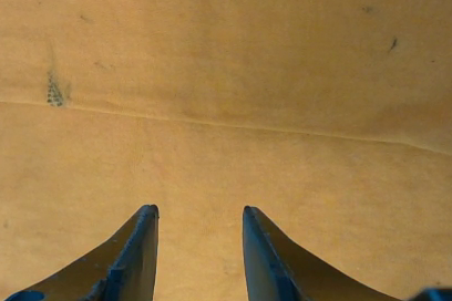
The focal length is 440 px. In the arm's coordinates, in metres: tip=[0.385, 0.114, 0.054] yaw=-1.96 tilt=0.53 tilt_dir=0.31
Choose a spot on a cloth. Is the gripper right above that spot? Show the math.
Cloth: pixel (326, 60)
Where the gripper would land: (234, 162)
Gap right in the image ≈ 0.034 m
Gap up in the image ≈ 0.047 m
Image right, in the arm's axes = (cos(yaw), sin(yaw)) = (cos(-1.96), sin(-1.96)) = (-0.379, -0.925)
Image up, in the arm's axes = (-sin(yaw), cos(yaw)) = (0.925, -0.379)
Move = gap right * image right + gap up * image up = 0.034 * (-0.379, -0.925) + 0.047 * (0.925, -0.379) = (0.031, -0.049) m
Target = tip + move = (0.385, 0.114) + (0.031, -0.049) = (0.416, 0.065) m
Distance to move = sqrt(0.031^2 + (-0.049)^2) = 0.058 m
Lined up (within 0.02 m)? 0.058 >= 0.02, so no
